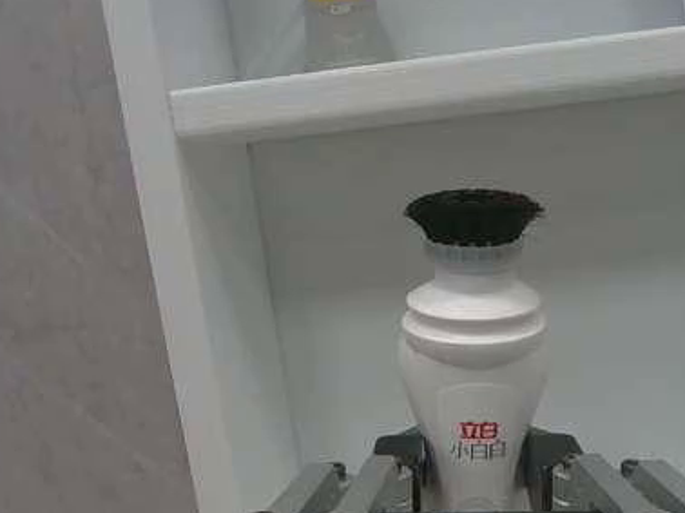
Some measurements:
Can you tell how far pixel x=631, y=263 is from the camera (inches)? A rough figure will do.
Around 14 inches.
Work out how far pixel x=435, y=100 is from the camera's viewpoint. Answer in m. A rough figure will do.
Around 0.26 metres.
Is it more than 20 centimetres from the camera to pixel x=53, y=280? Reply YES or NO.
YES.
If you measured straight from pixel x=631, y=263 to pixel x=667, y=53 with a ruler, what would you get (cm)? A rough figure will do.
Around 13 centimetres.
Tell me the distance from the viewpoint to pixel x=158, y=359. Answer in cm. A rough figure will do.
Around 40 centimetres.
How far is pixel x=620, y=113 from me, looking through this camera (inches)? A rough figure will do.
Around 13 inches.
